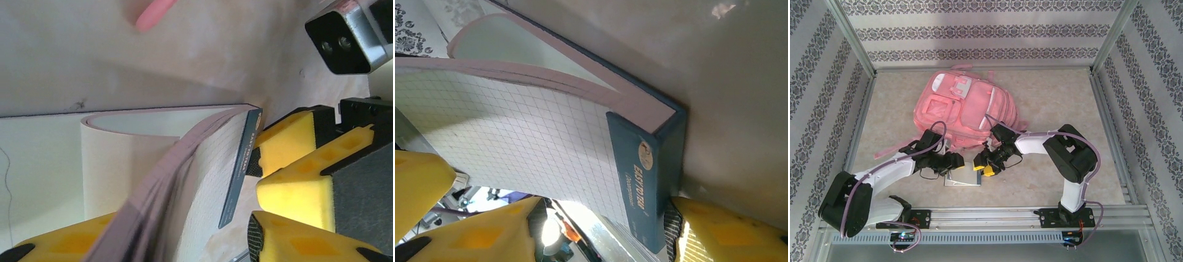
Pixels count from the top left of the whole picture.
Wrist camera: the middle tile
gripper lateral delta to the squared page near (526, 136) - left: 3.2 cm
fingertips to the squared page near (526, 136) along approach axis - 2.2 cm
